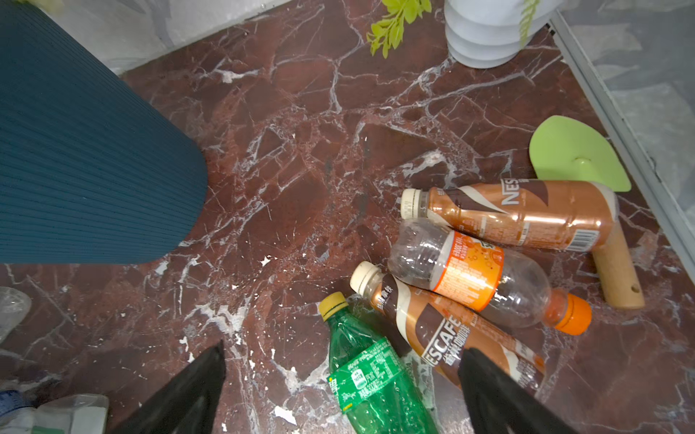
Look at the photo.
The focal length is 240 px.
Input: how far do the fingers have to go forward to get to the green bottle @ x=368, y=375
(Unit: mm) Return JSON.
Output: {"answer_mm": 76}
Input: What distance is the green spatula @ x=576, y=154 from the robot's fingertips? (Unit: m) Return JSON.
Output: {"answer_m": 0.311}
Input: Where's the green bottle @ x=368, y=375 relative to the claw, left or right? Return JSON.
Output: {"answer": "right"}
